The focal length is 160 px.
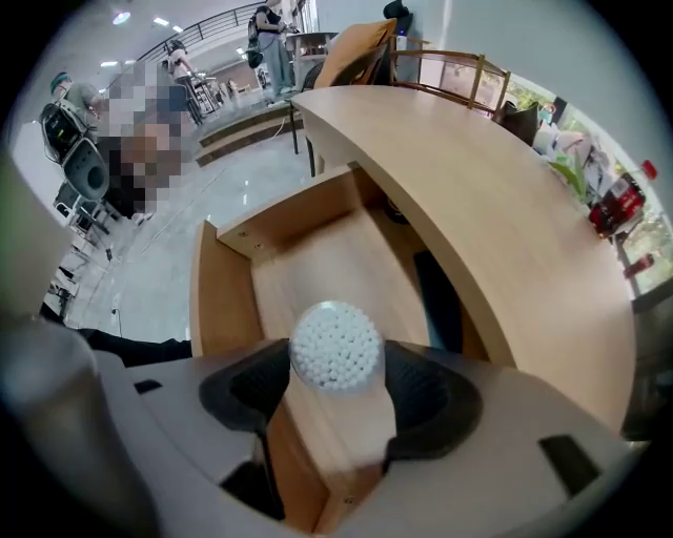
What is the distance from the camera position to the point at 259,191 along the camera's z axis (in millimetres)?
813

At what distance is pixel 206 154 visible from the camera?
1088mm

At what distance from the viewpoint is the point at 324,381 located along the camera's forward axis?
0.276 ft

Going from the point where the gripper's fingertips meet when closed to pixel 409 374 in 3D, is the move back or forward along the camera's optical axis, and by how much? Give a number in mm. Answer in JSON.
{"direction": "back", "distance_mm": 43}

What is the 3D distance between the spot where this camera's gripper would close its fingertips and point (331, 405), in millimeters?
98

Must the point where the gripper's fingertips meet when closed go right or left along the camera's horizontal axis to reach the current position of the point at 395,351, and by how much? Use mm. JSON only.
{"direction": "right", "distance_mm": 39}

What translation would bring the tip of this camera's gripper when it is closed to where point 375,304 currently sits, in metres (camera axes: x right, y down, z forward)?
(0.051, -0.009, 0.067)

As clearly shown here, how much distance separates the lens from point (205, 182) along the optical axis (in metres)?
0.977

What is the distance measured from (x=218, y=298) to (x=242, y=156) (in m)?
1.527

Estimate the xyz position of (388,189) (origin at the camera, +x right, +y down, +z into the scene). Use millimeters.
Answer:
(37, -55, 105)

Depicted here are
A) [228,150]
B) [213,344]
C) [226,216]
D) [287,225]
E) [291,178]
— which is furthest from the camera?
[228,150]

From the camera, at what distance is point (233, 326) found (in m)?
0.140

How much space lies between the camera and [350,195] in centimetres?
20.3

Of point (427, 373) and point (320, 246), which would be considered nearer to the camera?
point (427, 373)

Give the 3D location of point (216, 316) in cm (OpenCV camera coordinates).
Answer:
(-11.4, 4.9, 12.5)

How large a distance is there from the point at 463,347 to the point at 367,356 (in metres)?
0.129

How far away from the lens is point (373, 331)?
0.093 meters

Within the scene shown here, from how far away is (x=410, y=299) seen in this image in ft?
0.556

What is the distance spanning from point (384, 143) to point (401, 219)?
10.6 cm

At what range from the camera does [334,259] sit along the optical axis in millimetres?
203

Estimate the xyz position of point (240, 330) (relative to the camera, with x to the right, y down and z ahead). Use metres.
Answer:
(-0.102, 0.069, 0.145)

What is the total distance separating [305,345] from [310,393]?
102mm

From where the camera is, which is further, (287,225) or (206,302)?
(287,225)

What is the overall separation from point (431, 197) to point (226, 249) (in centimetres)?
22.1

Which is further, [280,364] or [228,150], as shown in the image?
[228,150]

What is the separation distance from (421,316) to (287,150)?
52.87 inches

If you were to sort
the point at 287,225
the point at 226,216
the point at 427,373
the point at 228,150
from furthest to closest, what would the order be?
the point at 228,150 → the point at 226,216 → the point at 287,225 → the point at 427,373
